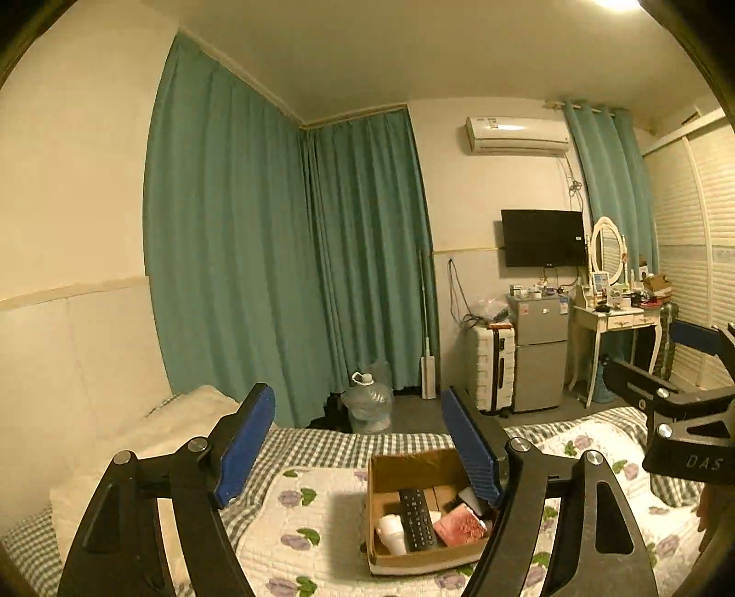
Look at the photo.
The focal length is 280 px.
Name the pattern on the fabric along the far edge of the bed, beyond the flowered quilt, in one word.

Checkered

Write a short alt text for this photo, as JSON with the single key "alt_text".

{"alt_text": "Black and blue gripper jaws above a bed with an open cardboard box of small items, in a bedroom with teal curtains"}

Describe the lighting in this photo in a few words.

Dim, warm indoor light

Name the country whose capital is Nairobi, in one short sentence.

Nairobi is the capital of Kenya.

What's the camera depth reading for the dark TV near x=542, y=238 (metres)? No need to be exact.

1.7 metres

